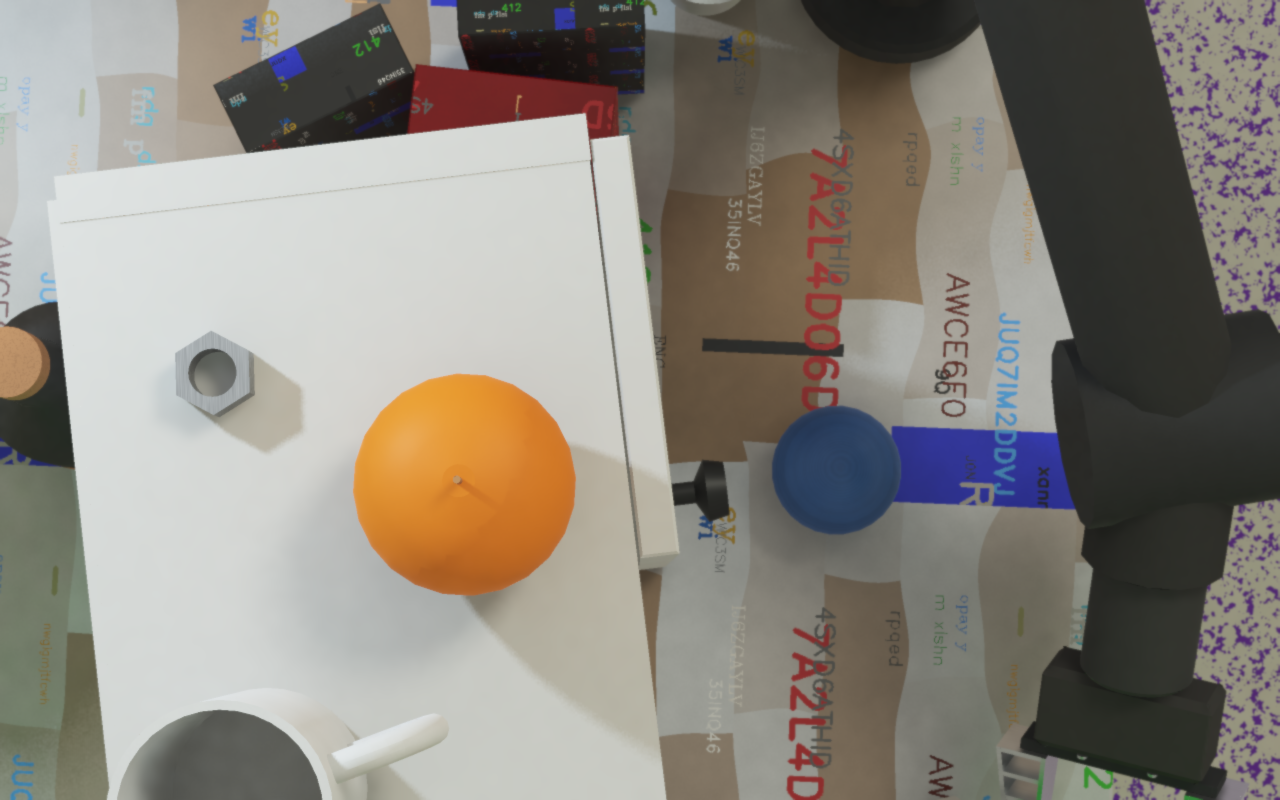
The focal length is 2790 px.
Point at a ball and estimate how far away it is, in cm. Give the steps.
Position in the image: (836, 470)
Opposite edges: (772, 470), (900, 470)
Span in pixels = 900 - 772 = 128 px
True span ≈ 6.5 cm
Distance = focal length * true span / span in pixels = 2790 * 6.5 / 128 = 141.7 cm
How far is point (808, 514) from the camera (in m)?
1.424
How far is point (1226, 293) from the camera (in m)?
2.406
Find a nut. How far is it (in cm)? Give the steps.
Position in the image: (189, 365)
Opposite edges: (175, 353), (254, 394)
Span in pixels = sqrt((254 - 175)^2 + (394 - 353)^2) = 89 px
True span ≈ 3.1 cm
Distance = focal length * true span / span in pixels = 2790 * 3.1 / 89 = 97.2 cm
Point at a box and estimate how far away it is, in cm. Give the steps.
Position in the image: (557, 40)
Opposite edges: (461, 47), (644, 47)
Span in pixels = 644 - 461 = 183 px
True span ≈ 9.1 cm
Distance = focal length * true span / span in pixels = 2790 * 9.1 / 183 = 138.7 cm
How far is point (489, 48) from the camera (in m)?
1.346
